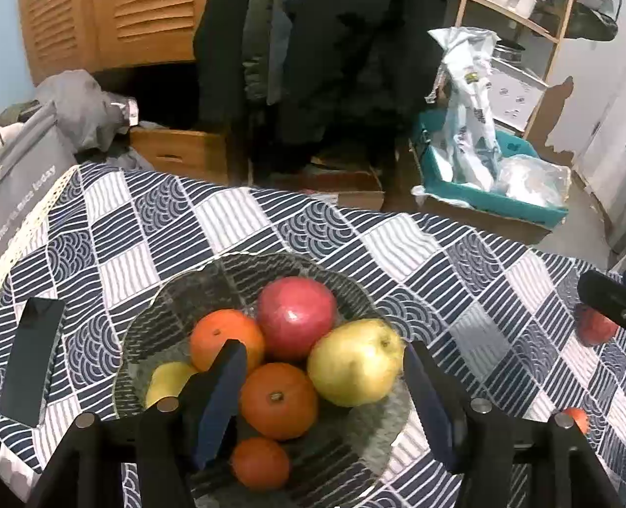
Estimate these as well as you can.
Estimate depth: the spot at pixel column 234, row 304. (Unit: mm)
307

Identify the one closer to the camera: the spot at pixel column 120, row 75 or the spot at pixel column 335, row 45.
spot at pixel column 335, row 45

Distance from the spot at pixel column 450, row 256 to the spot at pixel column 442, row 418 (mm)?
307

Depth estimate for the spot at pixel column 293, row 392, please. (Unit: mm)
208

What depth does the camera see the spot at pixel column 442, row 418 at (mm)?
70

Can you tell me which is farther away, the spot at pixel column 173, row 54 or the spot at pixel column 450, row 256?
spot at pixel column 173, row 54

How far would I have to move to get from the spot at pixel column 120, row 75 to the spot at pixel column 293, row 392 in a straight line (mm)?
974

